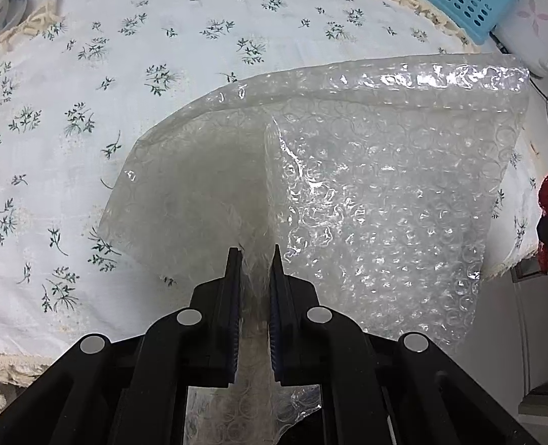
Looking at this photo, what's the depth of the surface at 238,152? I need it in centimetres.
Estimated at 13.5 centimetres.
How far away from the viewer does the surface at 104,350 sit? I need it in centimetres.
Maybe 6.4 centimetres.
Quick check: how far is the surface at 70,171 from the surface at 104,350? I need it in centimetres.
My estimate is 25.1 centimetres.
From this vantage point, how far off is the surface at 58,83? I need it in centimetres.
The depth is 26.9 centimetres.
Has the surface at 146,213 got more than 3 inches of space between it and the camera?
Yes.
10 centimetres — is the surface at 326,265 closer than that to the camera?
No.
